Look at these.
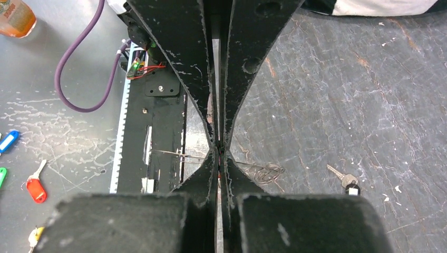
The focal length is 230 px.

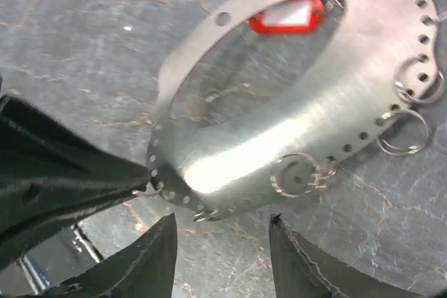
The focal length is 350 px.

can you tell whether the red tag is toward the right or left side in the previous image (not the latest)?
left
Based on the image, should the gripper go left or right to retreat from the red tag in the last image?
left
